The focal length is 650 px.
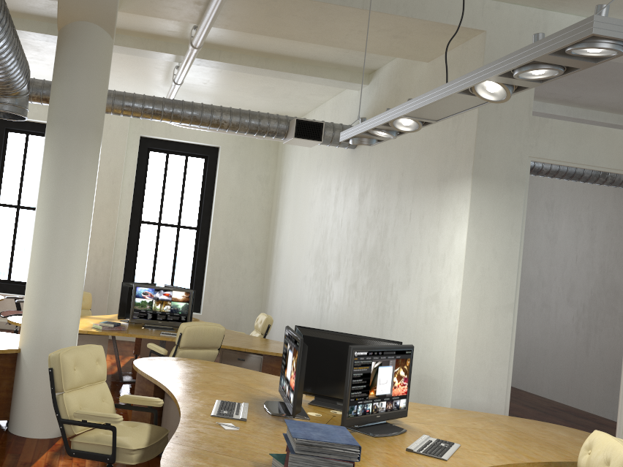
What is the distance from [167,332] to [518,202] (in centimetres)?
431

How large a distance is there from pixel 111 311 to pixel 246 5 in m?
7.52

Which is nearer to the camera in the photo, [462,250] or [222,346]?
[462,250]

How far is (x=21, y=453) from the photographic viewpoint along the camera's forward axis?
488cm

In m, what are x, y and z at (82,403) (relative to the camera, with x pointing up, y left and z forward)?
(-1.14, 1.52, 4.15)

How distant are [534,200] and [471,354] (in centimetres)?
760

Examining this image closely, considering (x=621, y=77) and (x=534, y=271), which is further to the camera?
(x=534, y=271)

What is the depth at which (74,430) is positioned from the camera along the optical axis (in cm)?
399

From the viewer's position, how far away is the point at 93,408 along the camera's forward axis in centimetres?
424

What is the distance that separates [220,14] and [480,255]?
3374mm

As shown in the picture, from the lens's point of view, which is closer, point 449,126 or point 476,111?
point 476,111

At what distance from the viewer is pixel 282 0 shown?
5932 mm

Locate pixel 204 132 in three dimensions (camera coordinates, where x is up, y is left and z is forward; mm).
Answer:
(1973, 2079, 12504)

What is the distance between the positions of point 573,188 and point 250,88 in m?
6.01

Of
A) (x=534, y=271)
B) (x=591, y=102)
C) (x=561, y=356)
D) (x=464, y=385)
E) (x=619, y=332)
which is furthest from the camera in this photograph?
(x=534, y=271)

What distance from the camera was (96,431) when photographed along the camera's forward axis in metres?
4.11

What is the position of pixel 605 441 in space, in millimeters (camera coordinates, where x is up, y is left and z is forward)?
(-1129, -1557, 3895)

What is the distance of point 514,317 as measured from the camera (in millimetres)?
6497

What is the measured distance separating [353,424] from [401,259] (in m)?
3.50

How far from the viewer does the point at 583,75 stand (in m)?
8.55

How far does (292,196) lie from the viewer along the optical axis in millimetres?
11672

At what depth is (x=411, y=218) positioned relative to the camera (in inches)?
291

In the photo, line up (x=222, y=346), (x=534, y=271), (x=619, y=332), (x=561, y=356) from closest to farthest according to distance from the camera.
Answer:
(x=222, y=346), (x=619, y=332), (x=561, y=356), (x=534, y=271)
